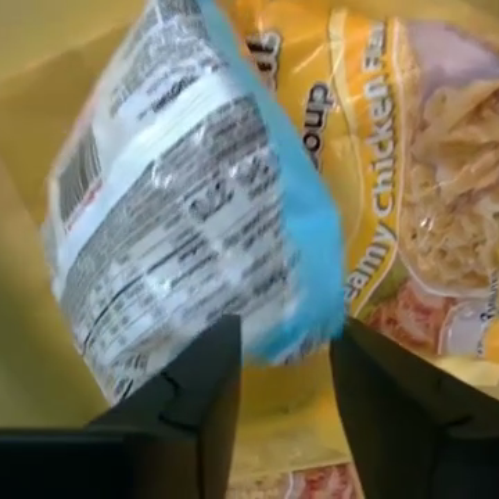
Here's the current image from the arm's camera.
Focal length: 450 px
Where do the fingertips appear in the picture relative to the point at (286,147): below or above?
below

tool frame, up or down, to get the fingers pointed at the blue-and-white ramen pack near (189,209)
up

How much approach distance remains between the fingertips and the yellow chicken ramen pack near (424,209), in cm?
4.4 cm

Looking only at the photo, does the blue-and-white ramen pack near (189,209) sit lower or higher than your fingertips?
higher

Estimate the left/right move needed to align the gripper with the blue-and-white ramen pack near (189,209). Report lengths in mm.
left 24 mm

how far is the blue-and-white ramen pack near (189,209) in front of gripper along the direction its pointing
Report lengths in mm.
6 mm

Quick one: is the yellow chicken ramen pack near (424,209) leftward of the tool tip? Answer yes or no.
no

